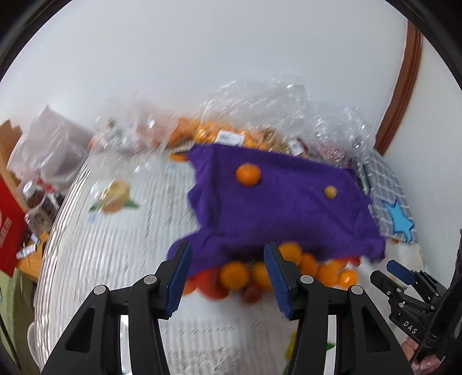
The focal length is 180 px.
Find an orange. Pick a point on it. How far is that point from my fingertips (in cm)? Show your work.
Where the fingertips would meet: at (227, 245), depth ≈ 13.1 cm
Orange: at (247, 173), depth ≈ 29.1 cm
Forward = object depth − fingertip depth = 29.1 − 13.1 = 16.0 cm
Right of the fingertips ≈ 3.3 cm
Down from the fingertips ≈ -7.8 cm
Total distance = √(forward² + right² + down²) = √(16.0² + 3.3² + (-7.8)²) = 18.1 cm
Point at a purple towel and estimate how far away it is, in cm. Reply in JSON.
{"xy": [288, 207], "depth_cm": 29.1}
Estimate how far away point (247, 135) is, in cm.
37.3
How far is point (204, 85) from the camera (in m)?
0.368
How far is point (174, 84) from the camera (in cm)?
35.4
